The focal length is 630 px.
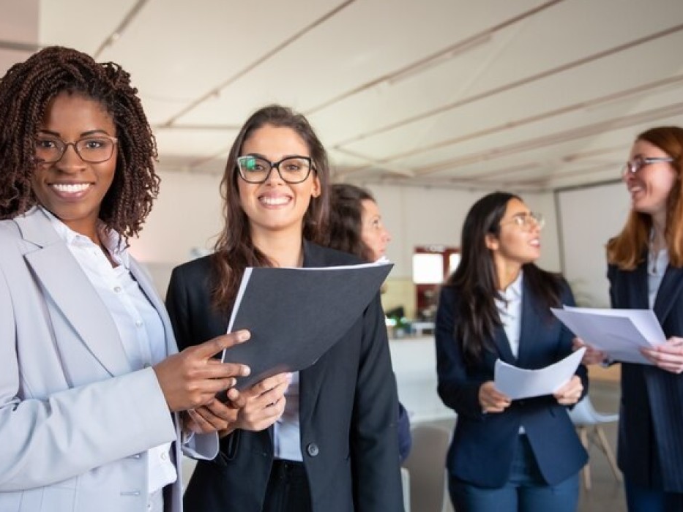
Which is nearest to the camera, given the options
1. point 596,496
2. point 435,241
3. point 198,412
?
point 198,412

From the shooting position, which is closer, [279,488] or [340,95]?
[279,488]

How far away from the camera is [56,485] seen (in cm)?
100

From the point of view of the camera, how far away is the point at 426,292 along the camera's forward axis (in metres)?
14.5

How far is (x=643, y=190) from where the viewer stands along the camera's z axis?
7.59ft

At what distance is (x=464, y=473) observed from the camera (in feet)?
7.36

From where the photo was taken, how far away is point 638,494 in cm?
224

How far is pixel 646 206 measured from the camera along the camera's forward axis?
2.33 metres

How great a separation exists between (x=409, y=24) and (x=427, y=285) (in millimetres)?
8691

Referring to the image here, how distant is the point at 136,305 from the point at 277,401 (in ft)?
1.15

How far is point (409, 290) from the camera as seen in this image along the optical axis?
1445 cm

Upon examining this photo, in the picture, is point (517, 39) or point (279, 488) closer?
point (279, 488)

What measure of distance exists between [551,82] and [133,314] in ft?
27.3

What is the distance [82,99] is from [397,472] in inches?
44.6

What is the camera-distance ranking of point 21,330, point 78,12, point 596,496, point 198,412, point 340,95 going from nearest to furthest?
1. point 21,330
2. point 198,412
3. point 596,496
4. point 78,12
5. point 340,95

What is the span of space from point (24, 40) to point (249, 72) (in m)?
2.94

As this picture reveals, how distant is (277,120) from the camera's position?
1727mm

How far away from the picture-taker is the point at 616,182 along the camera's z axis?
47.7 feet

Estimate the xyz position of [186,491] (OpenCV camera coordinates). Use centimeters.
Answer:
(-40, 61, 162)

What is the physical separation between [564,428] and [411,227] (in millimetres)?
12276

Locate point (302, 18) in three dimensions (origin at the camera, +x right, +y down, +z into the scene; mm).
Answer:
(-396, -2409, 6403)

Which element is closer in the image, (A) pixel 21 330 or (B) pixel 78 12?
(A) pixel 21 330

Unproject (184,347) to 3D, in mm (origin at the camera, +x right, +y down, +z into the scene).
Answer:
(-406, 235, 1614)
